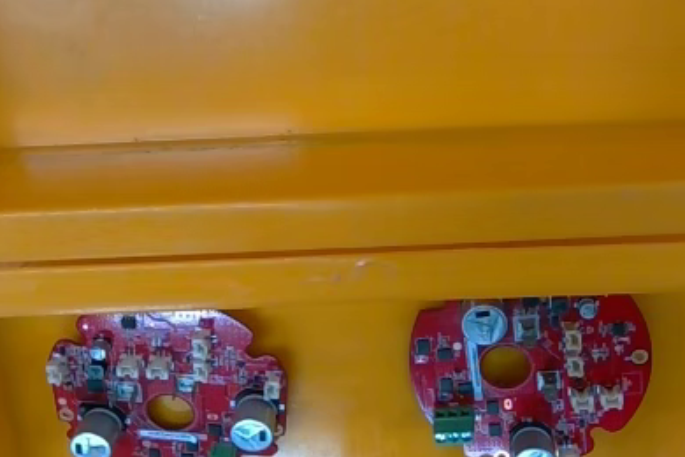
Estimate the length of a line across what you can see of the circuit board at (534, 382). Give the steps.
Physical size ~ 9.0 cm
Endpoints: (414, 386), (649, 379)
Size in pixels = sqrt((649 - 414)**2 + (386 - 379)**2) = 235 px
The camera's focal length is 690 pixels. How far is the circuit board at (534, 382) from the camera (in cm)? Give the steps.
Depth = focal length * physical size / size in pixels = 690 * 9.0 / 235 = 26.4 cm
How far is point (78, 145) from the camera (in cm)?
24.5
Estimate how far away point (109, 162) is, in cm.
22.8
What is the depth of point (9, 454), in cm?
28.1
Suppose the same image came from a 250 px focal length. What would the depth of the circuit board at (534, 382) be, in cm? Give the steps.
Depth = focal length * physical size / size in pixels = 250 * 9.0 / 235 = 9.6 cm
